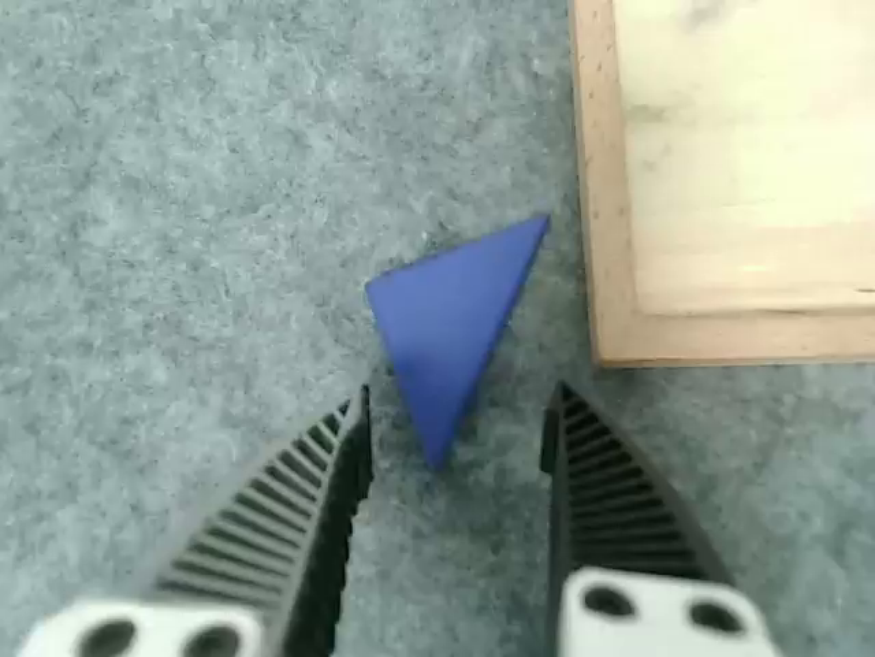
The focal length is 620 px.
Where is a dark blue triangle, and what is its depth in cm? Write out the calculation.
Location: (450, 320)
Opposite edges: (366, 285), (497, 343)
Apparent span = sqrt((497 - 366)^2 + (343 - 285)^2) = 143 px
Physical span ≈ 2.9 cm
Depth = focal length * physical span / apparent span = 620 * 2.9 / 143 = 12.6 cm
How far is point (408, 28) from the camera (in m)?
0.14
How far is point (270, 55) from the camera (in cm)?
14.0
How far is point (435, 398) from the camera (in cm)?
12.5
